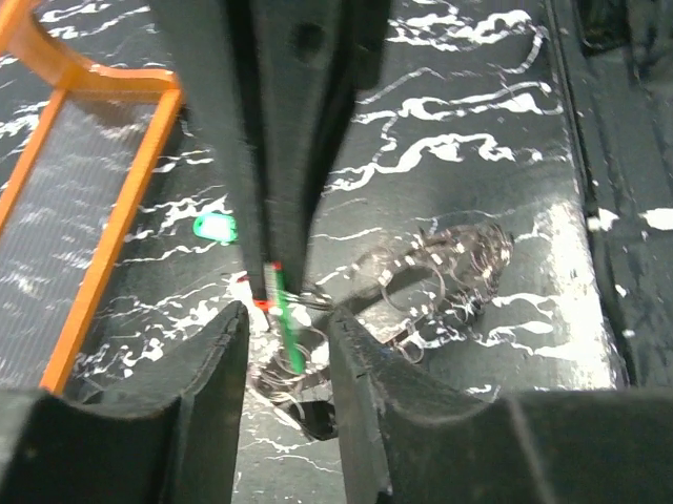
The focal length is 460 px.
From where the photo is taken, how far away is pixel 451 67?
0.371 metres

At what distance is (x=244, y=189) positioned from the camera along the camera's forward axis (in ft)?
0.404

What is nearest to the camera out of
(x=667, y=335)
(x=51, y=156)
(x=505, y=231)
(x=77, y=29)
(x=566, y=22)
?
(x=667, y=335)

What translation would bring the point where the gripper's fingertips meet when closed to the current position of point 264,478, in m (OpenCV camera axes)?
(-0.032, 0.133, 0.152)

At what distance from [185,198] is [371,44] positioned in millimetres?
302

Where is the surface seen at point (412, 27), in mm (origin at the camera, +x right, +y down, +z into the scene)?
(64, -192, 396)

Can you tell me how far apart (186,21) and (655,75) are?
33.9 cm

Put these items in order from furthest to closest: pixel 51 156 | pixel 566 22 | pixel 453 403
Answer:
pixel 51 156 > pixel 566 22 > pixel 453 403

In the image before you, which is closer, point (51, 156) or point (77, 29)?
point (51, 156)

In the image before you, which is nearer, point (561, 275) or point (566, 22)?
point (561, 275)

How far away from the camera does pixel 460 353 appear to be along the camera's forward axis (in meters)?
0.295

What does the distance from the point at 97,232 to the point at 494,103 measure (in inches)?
14.47

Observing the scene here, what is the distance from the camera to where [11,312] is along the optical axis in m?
0.415

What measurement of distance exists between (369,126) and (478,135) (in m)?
0.085

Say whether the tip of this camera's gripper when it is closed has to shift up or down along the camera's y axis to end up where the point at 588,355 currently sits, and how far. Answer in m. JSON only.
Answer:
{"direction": "down", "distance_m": 0.041}

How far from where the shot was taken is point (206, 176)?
40.6 centimetres

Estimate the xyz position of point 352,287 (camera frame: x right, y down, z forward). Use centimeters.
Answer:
(1.1, 2.5, 33.1)

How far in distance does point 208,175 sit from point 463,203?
222mm

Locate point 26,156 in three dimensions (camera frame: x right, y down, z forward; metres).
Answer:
(-0.344, -0.106, 0.473)

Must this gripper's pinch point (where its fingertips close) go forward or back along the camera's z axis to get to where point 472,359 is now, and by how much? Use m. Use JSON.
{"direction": "forward", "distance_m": 0.143}

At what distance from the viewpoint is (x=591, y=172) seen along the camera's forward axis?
1.030ft

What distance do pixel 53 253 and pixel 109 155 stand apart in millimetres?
115

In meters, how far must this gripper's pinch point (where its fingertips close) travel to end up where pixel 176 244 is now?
0.273

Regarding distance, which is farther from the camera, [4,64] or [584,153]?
[4,64]

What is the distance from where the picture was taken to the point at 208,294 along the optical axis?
1.187 ft

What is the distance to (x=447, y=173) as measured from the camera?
34.1cm

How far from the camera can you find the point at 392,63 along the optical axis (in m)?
0.390
